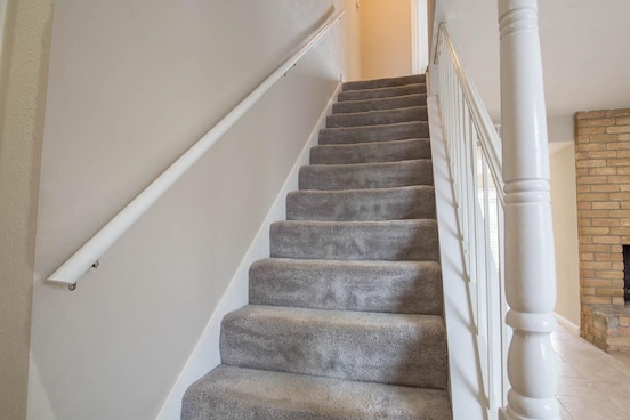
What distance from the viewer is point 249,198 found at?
1570 mm

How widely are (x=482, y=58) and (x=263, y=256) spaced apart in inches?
90.2

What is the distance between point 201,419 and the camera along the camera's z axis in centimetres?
107

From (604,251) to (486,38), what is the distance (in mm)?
2576

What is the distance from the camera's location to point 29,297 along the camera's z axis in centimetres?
70

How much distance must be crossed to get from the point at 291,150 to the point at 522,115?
1.66 m

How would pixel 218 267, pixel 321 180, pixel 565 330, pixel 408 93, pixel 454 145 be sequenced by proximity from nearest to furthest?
pixel 218 267, pixel 454 145, pixel 321 180, pixel 408 93, pixel 565 330

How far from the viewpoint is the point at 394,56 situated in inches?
193

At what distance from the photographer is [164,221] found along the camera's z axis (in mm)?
1042

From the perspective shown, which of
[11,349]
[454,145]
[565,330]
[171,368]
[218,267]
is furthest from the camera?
[565,330]

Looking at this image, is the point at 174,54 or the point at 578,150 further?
the point at 578,150

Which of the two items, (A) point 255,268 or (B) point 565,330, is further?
(B) point 565,330

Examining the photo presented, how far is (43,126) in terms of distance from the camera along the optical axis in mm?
713

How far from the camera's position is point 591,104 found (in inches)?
134

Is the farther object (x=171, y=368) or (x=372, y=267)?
(x=372, y=267)

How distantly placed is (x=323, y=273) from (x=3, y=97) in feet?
3.58

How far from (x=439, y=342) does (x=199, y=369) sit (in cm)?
79

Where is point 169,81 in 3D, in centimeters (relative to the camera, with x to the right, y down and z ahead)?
(-43, -39, 106)

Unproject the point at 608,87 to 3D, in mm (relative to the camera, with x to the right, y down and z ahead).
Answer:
(2589, -1082, 2995)

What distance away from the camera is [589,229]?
348 cm

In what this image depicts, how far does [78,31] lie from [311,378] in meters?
1.15

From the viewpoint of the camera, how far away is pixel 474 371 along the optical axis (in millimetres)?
991

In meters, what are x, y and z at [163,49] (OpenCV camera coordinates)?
(-0.44, -0.47, 1.03)
